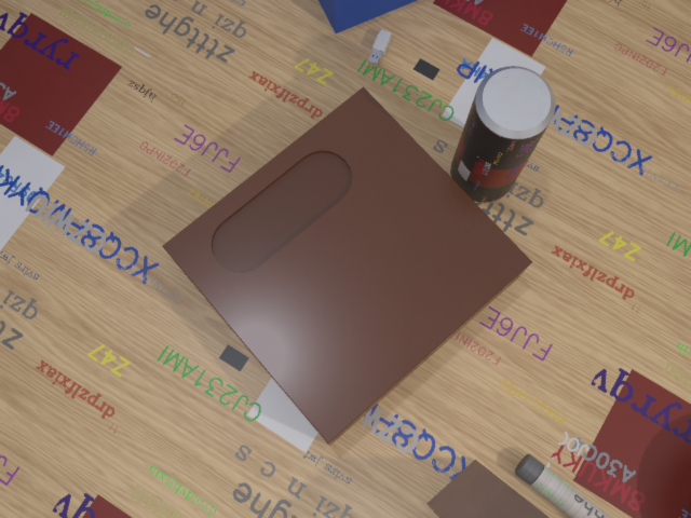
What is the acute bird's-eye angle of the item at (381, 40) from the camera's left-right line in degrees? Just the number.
68

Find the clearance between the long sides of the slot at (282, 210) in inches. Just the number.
1.8

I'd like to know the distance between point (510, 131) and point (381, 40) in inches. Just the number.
7.9

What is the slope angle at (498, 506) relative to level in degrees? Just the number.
60

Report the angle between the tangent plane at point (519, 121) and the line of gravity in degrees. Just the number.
90

